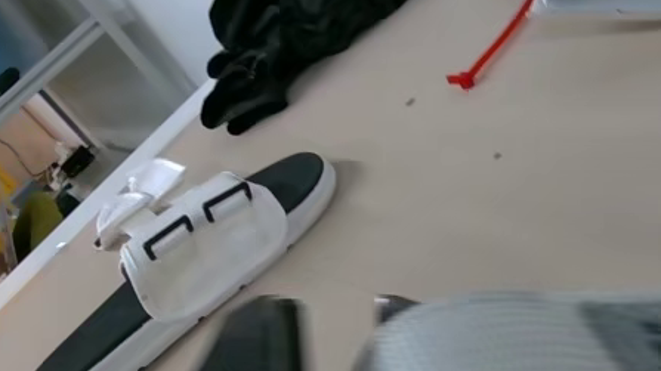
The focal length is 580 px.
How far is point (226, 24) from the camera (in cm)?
61.1
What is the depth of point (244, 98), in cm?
56.6
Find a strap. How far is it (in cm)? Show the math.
Location: (188, 256)
Edges: (136, 292), (276, 202)
Size in the image = √((276 - 136)² + (292 - 202)²) = 166 px
Real size ≈ 10.1 cm
Depth = focal length × real size / size in the image = 580 × 10.1 / 166 = 35.3 cm
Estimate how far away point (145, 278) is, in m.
0.34
